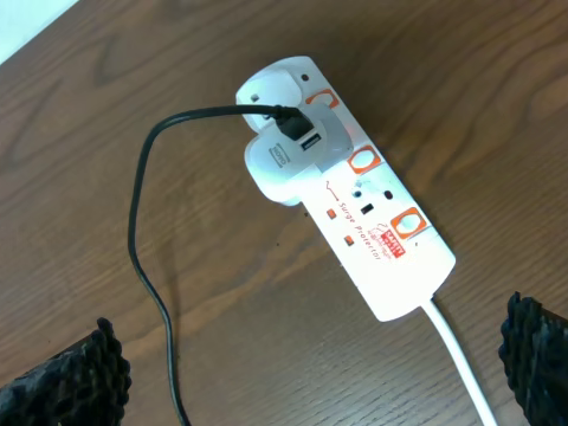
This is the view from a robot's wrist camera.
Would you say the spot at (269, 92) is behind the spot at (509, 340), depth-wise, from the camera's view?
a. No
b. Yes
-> b
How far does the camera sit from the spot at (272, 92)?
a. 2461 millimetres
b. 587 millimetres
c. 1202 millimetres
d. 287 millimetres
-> d
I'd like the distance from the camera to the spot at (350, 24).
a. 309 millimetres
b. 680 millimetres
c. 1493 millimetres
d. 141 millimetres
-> a
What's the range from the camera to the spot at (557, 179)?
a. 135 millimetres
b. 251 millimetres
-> b
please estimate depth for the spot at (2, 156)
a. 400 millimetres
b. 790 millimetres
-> a
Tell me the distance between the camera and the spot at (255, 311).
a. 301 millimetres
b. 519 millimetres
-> a
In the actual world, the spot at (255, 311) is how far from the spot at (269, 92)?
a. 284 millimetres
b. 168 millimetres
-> b
